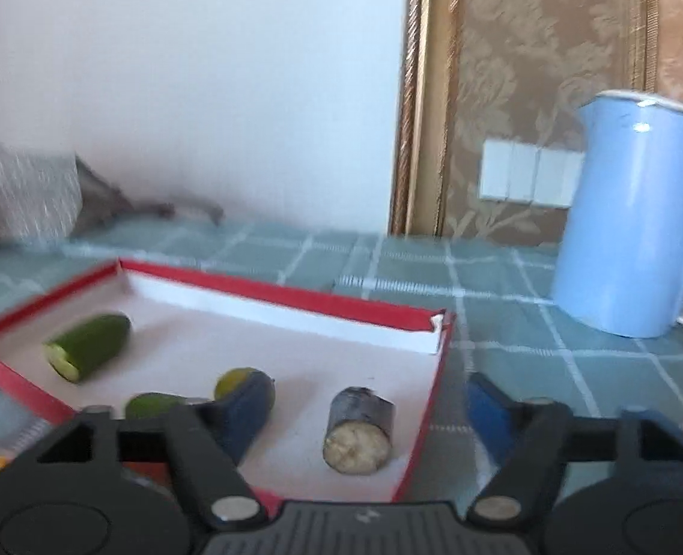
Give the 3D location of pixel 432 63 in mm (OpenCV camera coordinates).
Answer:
(128, -308, 585)

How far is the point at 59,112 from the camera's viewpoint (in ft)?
2.55

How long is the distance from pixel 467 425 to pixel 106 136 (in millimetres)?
850

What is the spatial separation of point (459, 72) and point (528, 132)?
5.44 inches

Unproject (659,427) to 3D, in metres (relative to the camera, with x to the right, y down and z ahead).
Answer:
(0.062, 0.030, 0.068)

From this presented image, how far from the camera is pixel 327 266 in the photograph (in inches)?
19.73

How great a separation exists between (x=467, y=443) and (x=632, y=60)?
65.0 centimetres

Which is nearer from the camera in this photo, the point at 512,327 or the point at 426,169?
the point at 512,327

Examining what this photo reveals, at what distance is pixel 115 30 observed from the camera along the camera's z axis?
704 millimetres

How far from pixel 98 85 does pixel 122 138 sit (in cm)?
13.0

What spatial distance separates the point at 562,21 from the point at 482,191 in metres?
0.30

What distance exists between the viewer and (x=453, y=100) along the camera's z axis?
0.61 metres

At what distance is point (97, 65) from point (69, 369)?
75.3 centimetres

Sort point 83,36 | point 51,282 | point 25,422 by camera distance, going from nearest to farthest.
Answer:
point 25,422, point 51,282, point 83,36

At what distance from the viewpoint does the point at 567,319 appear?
0.40 metres

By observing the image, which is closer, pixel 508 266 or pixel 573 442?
pixel 573 442

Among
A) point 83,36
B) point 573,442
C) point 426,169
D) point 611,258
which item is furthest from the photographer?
point 83,36

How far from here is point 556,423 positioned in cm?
7.7

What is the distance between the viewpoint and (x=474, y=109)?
60.8 centimetres

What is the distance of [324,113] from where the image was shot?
72.4cm

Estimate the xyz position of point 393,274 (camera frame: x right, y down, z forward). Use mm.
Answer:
(56, -3, 482)

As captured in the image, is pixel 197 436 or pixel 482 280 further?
pixel 482 280

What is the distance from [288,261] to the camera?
1.657 ft
